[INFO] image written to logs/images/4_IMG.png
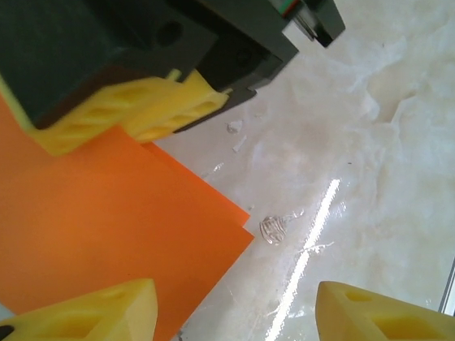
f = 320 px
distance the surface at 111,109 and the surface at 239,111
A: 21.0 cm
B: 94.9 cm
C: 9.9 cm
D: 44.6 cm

C

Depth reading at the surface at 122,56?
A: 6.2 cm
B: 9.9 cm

A

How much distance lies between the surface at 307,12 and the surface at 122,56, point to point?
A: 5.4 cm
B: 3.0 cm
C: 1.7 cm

A

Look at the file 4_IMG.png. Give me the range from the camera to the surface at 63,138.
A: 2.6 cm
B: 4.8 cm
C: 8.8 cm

C

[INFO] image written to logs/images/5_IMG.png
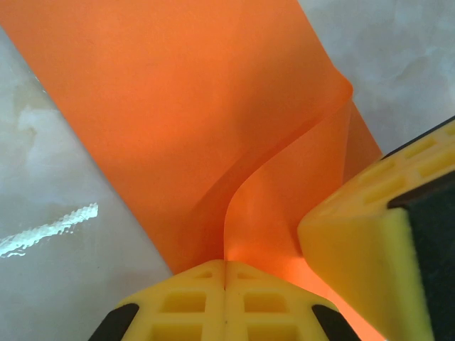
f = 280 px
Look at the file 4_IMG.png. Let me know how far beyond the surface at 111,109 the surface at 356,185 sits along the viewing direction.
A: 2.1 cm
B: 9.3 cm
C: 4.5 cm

B

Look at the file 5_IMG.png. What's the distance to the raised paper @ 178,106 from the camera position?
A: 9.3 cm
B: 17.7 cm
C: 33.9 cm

A

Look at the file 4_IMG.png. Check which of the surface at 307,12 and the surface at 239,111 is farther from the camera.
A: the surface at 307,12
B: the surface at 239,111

B

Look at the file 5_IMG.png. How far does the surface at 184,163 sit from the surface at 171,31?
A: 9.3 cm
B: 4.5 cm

B

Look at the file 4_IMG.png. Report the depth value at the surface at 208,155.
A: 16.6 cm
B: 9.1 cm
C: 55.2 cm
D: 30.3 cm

A

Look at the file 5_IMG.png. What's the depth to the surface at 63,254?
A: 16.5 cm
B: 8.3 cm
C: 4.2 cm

B

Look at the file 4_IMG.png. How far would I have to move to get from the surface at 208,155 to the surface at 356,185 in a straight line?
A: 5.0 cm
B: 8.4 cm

B

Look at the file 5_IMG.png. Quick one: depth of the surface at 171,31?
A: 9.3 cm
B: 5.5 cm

A

